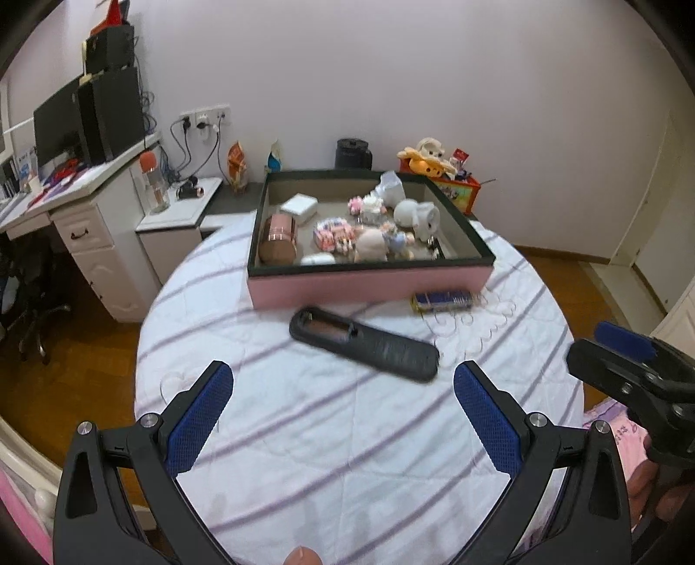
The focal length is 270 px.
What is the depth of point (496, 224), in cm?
144.9
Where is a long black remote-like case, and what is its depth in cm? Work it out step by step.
Location: (413, 360)
Edges: (291, 319), (437, 367)
Size in the image = √((437 − 291)² + (367 − 319)²) = 154 px
Actual size ≈ 15.1 cm
Depth = focal length × actual size / size in the image = 270 × 15.1 / 154 = 26.5 cm
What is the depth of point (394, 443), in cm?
19.2
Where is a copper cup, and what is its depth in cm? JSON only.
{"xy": [278, 236], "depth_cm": 29.5}
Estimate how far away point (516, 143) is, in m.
1.054
